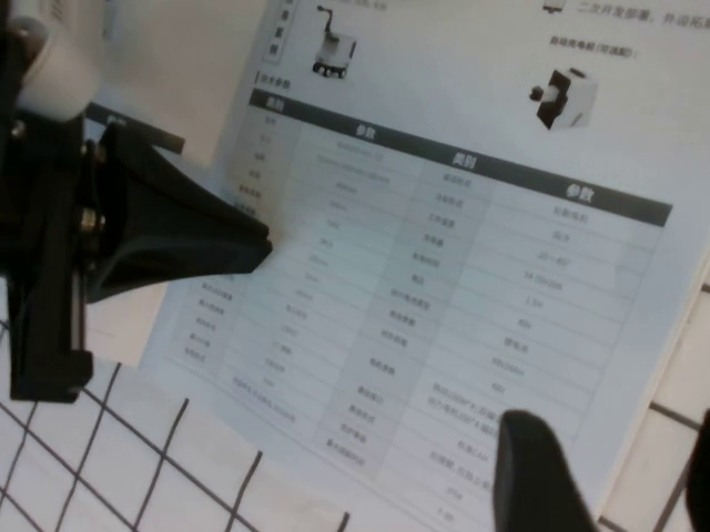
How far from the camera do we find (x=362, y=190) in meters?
0.286

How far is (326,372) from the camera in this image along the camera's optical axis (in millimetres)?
285

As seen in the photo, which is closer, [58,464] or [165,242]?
[165,242]

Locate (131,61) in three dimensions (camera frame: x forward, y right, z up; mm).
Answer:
(333, -109, 108)

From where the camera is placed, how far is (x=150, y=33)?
0.331 meters

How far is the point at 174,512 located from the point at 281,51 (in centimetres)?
22.2

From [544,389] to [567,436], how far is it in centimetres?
1.7

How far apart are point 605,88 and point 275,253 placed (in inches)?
5.93

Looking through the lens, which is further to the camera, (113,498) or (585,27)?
(113,498)

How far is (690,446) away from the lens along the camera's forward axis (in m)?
0.217

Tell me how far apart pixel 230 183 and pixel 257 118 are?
34 mm

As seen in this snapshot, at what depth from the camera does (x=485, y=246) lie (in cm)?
25.8

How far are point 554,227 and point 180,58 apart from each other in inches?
7.89

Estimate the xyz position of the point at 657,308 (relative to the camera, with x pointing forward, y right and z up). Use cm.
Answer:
(22.7, 10.2, -0.9)

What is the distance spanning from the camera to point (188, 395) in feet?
1.055

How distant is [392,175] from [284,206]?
0.054 m

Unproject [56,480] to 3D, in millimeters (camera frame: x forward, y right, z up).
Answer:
(361, -158, -107)

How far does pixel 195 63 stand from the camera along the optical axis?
1.086 feet

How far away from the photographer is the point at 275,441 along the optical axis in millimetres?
295

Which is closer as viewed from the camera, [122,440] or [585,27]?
[585,27]

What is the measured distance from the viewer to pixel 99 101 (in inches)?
13.19
